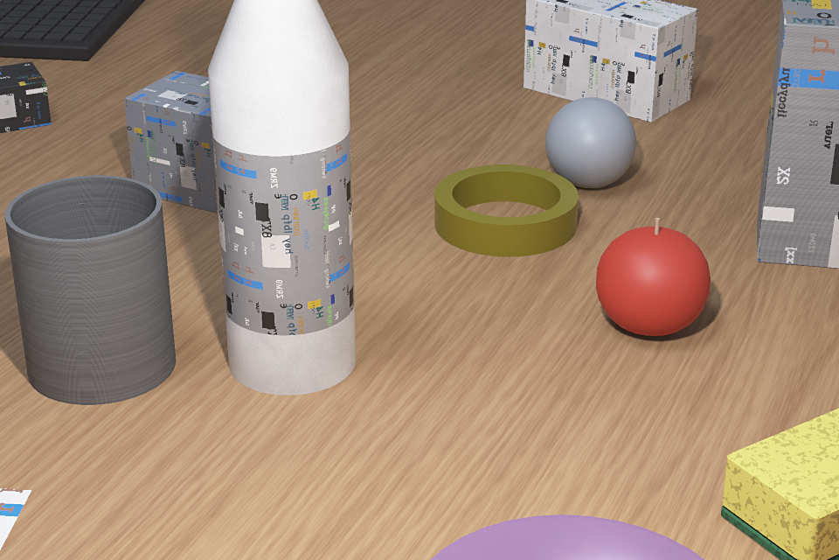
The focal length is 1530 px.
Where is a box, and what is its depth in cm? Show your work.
Position in the image: (612, 52)
Edges: (525, 56), (692, 62)
Apparent span = √((692 - 525)² + (62 - 56)²) = 167 px
Real span ≈ 14.1 cm
Distance from the camera = focal length · real span / apparent span = 1530 · 14.1 / 167 = 129.2 cm
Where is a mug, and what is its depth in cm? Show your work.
Position in the image: (92, 288)
Edges: (78, 177), (110, 403)
Apparent span = √((110 - 78)² + (403 - 177)²) = 228 px
Real span ≈ 13.5 cm
Distance from the camera = focal length · real span / apparent span = 1530 · 13.5 / 228 = 90.6 cm
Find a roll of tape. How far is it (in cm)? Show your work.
Position in the image: (506, 230)
Edges: (434, 210), (577, 210)
Apparent span = 577 - 434 = 143 px
Real span ≈ 9.8 cm
Distance from the camera = focal length · real span / apparent span = 1530 · 9.8 / 143 = 104.9 cm
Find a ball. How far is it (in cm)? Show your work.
Position in the image: (591, 143)
Edges: (545, 142), (635, 142)
Apparent span = 635 - 545 = 90 px
Real span ≈ 6.5 cm
Distance from the camera = focal length · real span / apparent span = 1530 · 6.5 / 90 = 110.5 cm
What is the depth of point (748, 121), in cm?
124.9
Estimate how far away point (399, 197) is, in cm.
112.1
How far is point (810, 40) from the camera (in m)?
0.95
